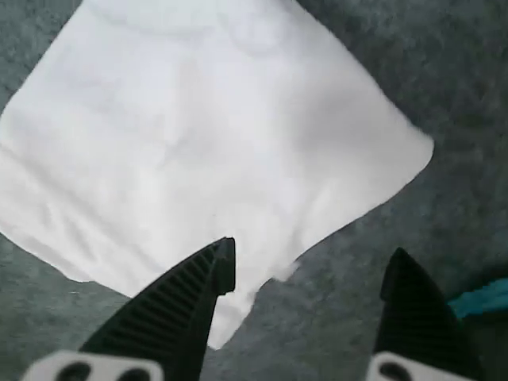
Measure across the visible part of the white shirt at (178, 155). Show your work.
Physical size: about 19.6 cm
Edge pixels: (59, 269), (319, 22)
Size in pixels = sqrt((319 - 59)^2 + (269 - 22)^2) = 359 px
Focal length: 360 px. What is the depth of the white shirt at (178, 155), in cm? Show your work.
Distance from the camera = focal length * physical size / size in pixels = 360 * 19.6 / 359 = 19.7 cm
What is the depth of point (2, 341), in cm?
23.3
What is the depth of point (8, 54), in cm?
16.8
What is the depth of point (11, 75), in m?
0.172
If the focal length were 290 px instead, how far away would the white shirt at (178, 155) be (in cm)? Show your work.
Distance from the camera = focal length * physical size / size in pixels = 290 * 19.6 / 359 = 15.8 cm
